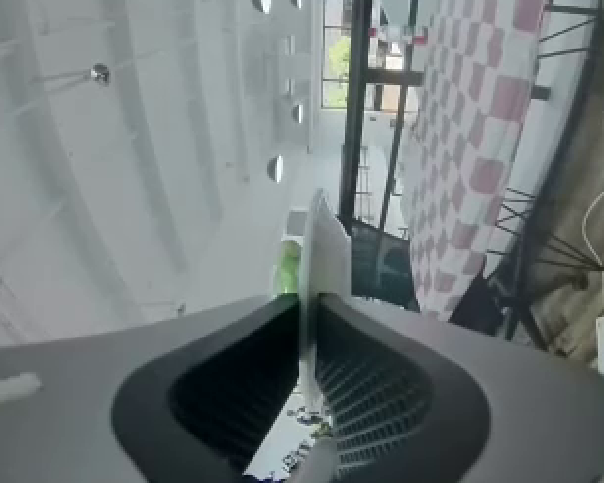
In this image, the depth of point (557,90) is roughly 96 cm.
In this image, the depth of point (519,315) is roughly 129 cm.
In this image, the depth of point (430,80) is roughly 90 cm.
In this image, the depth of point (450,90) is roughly 73 cm.
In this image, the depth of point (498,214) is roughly 67 cm.
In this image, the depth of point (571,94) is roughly 90 cm.
